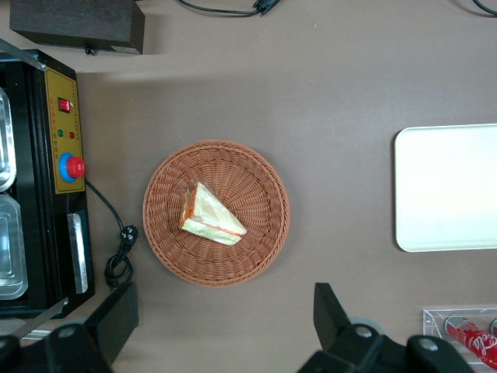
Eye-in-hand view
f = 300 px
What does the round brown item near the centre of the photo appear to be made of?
It appears to be made of woven wicker or a similar material.
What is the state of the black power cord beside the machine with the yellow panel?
Bundled up
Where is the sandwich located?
The sandwich is on the round brown plate.
State the distance between the gripper fingertips and the sandwich at pixel (209, 216). I need it in inches. Tell me briefly.
The gap is 15.3 inches.
